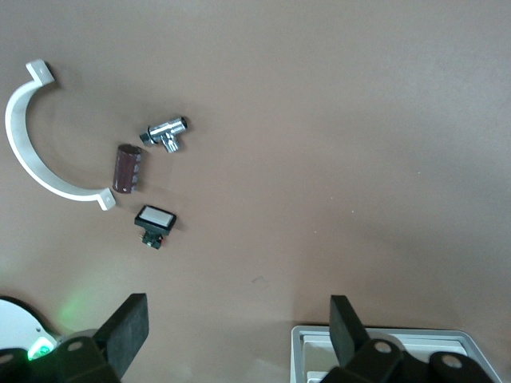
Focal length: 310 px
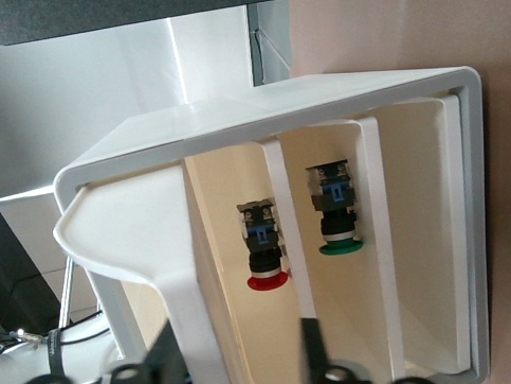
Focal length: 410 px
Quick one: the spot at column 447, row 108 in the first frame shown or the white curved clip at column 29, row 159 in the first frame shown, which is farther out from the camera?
white curved clip at column 29, row 159 in the first frame shown
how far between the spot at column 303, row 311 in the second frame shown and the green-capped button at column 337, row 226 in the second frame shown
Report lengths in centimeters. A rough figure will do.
8
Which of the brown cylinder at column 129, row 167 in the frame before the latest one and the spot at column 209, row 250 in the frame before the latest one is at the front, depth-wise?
brown cylinder at column 129, row 167 in the frame before the latest one
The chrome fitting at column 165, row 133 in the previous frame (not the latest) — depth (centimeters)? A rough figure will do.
38
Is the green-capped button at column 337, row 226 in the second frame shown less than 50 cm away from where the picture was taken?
yep
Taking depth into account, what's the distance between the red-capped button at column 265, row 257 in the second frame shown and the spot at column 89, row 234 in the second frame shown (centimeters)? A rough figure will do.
21
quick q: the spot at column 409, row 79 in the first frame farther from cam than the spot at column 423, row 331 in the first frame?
nope
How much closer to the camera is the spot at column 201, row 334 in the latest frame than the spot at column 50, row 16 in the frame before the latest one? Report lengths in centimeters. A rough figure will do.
21
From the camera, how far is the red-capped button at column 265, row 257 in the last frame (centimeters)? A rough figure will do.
37
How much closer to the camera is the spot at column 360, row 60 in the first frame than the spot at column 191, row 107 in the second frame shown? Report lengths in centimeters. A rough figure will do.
11
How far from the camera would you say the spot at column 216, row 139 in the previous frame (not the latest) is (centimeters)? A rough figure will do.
40
